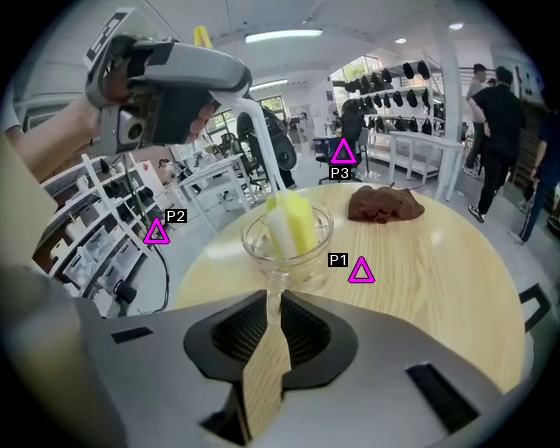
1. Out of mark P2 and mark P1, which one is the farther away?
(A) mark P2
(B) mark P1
(A) mark P2
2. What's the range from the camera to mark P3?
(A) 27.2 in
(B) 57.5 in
(B) 57.5 in
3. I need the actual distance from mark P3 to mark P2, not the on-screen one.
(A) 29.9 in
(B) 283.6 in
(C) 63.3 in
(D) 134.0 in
(D) 134.0 in
